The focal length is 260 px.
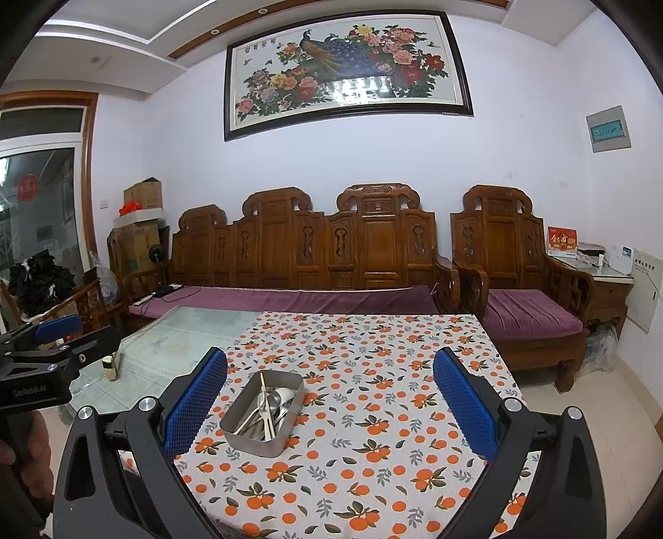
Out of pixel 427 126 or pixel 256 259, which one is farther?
pixel 256 259

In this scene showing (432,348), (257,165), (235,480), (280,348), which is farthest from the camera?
(257,165)

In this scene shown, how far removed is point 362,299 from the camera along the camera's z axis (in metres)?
1.399

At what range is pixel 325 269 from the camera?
5.323ft

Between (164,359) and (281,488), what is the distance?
610 mm

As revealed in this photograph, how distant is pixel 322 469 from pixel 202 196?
209.2cm

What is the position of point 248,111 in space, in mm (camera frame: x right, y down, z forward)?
(-619, -1278, 1560)

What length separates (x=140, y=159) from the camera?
6.341 ft

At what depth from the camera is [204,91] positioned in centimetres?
158.3

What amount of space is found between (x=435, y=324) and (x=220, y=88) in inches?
90.48

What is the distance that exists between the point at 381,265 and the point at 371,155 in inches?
28.03

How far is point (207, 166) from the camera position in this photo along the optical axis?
5.819 feet

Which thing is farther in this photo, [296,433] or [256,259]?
[256,259]

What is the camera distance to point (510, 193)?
4.169 feet

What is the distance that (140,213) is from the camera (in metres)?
1.647

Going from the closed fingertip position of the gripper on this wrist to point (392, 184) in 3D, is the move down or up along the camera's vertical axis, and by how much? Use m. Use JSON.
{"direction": "up", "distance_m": 0.633}

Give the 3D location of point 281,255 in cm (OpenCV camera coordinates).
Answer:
(-32.7, -16.7, 170.3)

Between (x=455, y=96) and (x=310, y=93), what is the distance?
39.15 inches

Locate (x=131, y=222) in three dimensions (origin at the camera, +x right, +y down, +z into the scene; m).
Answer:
(-1.657, -0.476, 1.619)

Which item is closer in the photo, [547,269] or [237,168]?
[547,269]

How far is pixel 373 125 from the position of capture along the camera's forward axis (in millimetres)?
1420

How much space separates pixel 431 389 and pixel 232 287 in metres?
1.616

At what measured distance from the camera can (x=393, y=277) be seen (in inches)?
59.81

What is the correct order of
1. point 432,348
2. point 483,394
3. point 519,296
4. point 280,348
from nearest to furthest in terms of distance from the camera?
1. point 483,394
2. point 432,348
3. point 280,348
4. point 519,296

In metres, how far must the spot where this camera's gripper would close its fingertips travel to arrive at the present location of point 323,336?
0.701

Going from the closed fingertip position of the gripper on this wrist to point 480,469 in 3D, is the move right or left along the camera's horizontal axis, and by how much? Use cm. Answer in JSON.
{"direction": "right", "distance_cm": 25.7}

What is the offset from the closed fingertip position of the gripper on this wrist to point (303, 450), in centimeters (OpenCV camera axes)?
(-5.1, 27.9, 26.7)
